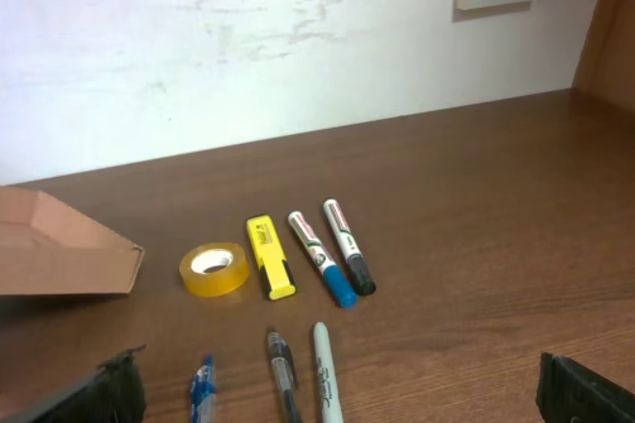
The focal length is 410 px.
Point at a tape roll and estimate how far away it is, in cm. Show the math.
Location: (210, 256)
Edges: (183, 278), (247, 260)
Size in the image = sqrt((247 - 183)^2 + (278 - 260)^2) = 66 px
Actual size: about 5.6 cm
Distance from the camera = focal length * actual size / size in the image = 410 * 5.6 / 66 = 34.8 cm
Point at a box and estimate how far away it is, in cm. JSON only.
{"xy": [27, 248], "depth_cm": 28.0}
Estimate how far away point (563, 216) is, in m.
0.403
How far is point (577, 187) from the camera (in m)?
0.444
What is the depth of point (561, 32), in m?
0.628
